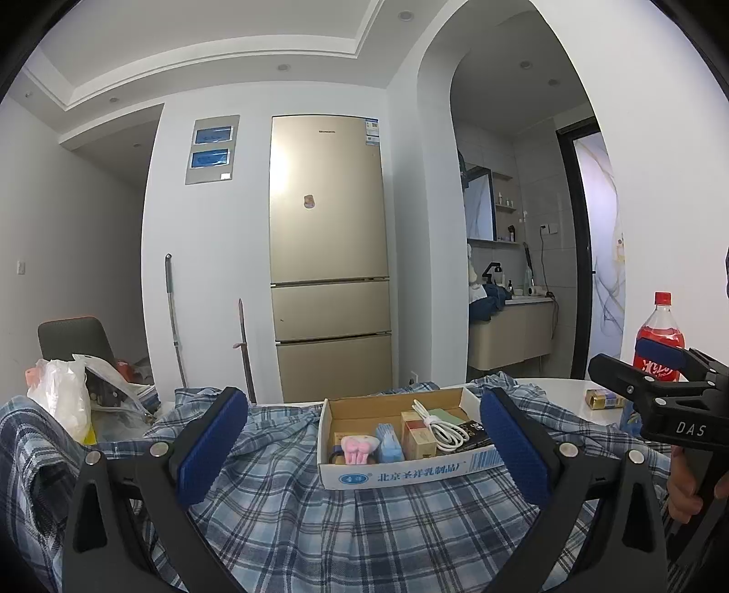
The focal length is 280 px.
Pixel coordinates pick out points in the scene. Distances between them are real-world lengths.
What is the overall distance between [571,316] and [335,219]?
183.5cm

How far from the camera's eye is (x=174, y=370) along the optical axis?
4.861ft

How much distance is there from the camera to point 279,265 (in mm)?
1144

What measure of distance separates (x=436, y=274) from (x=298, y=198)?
30.98 inches

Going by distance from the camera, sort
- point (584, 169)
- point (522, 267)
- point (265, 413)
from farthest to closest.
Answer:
point (522, 267) > point (584, 169) > point (265, 413)

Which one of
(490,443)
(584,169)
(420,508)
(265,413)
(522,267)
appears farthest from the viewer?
(522,267)

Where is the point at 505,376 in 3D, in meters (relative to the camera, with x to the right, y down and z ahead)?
(0.307, 0.150, 0.542)

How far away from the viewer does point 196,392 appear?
1.438 ft

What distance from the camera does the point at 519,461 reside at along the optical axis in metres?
0.073

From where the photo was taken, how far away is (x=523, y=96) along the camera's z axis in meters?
1.389

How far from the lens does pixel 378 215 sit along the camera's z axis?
1236 mm

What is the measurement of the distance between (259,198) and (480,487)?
1.749 metres

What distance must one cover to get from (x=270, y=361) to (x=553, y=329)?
77.31 inches

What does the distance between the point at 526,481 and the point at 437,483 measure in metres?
0.258

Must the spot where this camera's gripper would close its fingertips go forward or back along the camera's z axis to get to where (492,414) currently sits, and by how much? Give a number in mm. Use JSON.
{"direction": "back", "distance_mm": 31}

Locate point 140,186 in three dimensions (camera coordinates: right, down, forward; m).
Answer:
(-2.974, -1.603, 2.560)

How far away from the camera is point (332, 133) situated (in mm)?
1140

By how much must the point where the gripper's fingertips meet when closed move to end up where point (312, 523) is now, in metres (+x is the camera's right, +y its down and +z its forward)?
(-0.051, 0.178, 0.082)

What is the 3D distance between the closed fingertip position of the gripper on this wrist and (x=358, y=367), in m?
1.166

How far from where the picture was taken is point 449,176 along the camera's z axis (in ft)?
4.592

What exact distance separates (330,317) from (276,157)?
2.542 feet

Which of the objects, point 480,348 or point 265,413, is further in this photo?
point 480,348

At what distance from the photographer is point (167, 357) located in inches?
57.64

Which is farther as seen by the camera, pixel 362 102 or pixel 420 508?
pixel 362 102

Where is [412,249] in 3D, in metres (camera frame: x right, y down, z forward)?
(0.280, -0.341, 1.614)

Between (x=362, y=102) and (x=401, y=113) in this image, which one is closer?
(x=401, y=113)

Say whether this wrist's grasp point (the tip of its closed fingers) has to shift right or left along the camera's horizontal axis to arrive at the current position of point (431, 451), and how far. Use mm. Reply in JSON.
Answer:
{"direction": "right", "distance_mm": 75}
